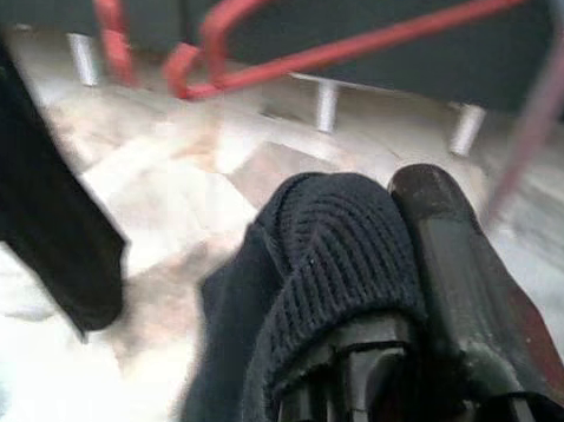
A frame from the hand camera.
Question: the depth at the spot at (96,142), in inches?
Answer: 51.7 inches

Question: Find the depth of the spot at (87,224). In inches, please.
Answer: 30.6 inches

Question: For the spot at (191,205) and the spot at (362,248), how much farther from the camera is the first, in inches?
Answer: 43.4 inches

